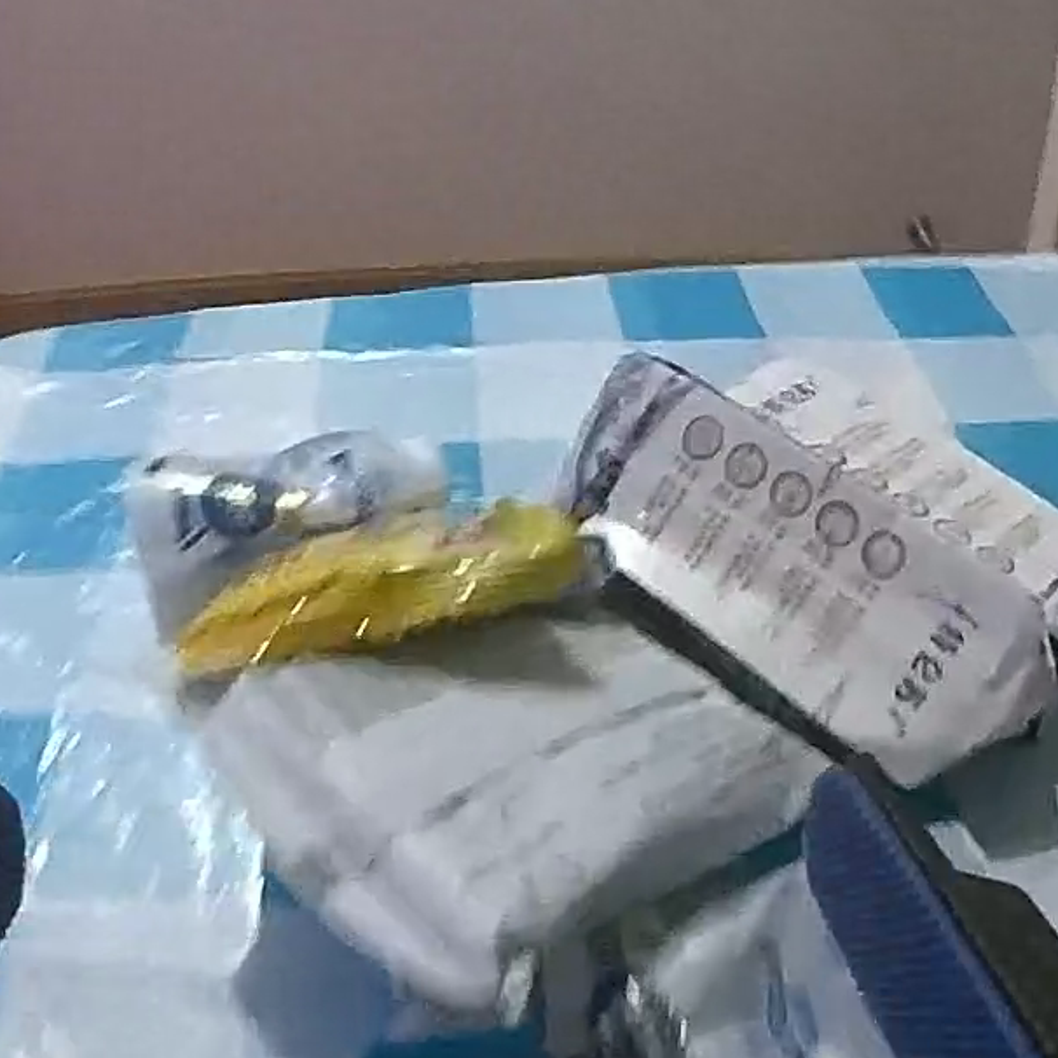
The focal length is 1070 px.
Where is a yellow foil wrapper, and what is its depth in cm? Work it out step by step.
Location: (364, 587)
Opposite edges: (185, 628), (586, 541)
Apparent span = √((586 - 185)² + (628 - 541)²) = 410 px
Real span ≈ 8.2 cm
Depth = focal length × real span / apparent span = 1070 × 8.2 / 410 = 21.4 cm
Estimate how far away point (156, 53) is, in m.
1.324
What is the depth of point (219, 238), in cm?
150.9
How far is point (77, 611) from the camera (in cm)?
29.9
